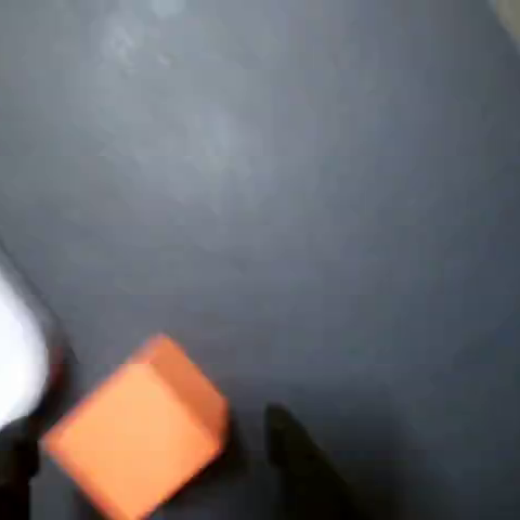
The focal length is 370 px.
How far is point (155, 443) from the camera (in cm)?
8.9
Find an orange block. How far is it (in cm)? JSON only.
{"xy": [150, 427], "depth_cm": 8.9}
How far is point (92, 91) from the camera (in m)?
0.112
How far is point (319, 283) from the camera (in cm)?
11.6
